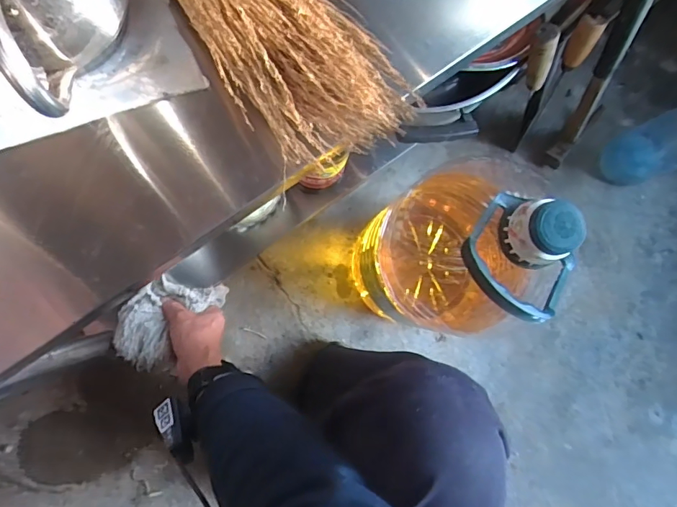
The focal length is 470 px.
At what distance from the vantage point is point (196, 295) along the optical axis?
631 millimetres

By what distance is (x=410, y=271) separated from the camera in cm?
70.1

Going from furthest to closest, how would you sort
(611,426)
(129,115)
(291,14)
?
(611,426)
(129,115)
(291,14)

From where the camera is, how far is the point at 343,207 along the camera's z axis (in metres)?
0.782

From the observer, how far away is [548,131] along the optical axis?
32.41 inches

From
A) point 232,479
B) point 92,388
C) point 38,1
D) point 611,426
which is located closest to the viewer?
point 38,1

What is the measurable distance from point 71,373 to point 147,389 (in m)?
0.115

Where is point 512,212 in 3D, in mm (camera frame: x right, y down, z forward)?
(142, -33, 385)

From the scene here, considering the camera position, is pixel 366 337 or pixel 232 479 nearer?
pixel 232 479

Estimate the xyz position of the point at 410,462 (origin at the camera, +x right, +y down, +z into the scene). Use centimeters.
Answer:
(4.8, 13.9, 31.2)

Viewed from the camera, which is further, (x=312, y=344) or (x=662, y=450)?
(x=662, y=450)

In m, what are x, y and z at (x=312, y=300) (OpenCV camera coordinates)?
(-0.043, 0.077, 0.772)

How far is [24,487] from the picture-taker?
703mm

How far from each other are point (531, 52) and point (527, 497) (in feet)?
2.261

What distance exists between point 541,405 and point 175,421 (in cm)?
60.0

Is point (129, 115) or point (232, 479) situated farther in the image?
point (129, 115)

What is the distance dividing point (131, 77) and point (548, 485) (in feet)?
2.747

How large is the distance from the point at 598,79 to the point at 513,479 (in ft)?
2.104

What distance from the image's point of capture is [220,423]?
1.386ft

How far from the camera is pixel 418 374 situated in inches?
13.70

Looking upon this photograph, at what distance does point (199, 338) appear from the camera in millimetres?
557

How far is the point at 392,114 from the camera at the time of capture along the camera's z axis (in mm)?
297

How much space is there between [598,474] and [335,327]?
0.504 metres
